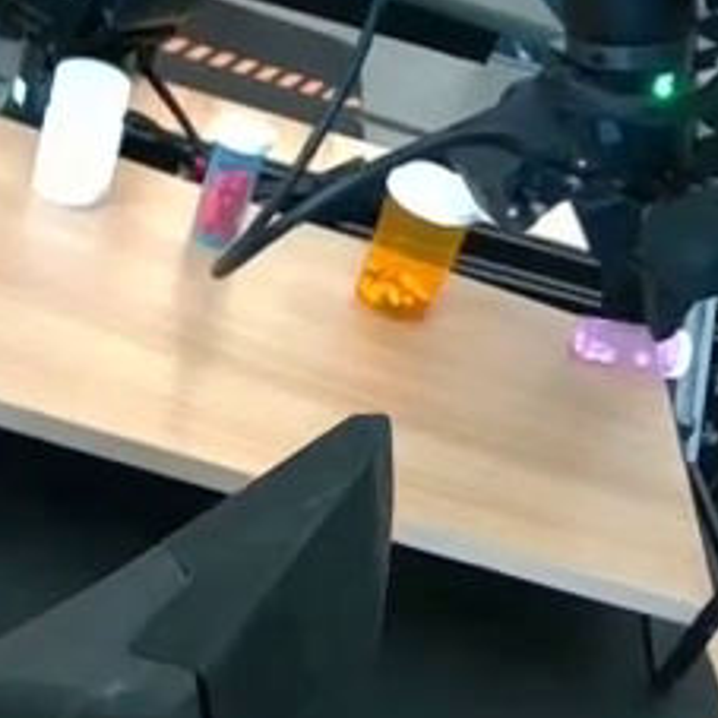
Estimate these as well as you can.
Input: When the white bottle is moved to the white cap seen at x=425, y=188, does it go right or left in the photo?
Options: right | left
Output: right
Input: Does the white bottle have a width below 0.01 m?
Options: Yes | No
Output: No
